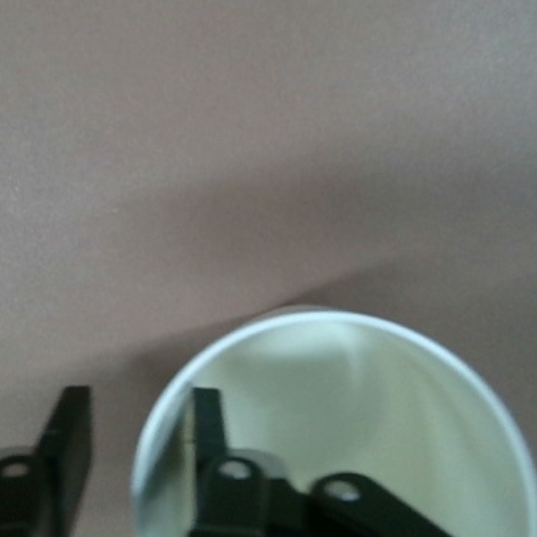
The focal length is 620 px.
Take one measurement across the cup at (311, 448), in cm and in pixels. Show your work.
Real span ≈ 8.7 cm
Endpoints: (137, 448), (526, 448)
Apparent span = 526 − 137 = 389 px
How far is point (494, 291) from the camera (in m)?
0.198
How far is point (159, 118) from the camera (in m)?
0.201
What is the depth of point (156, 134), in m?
0.201
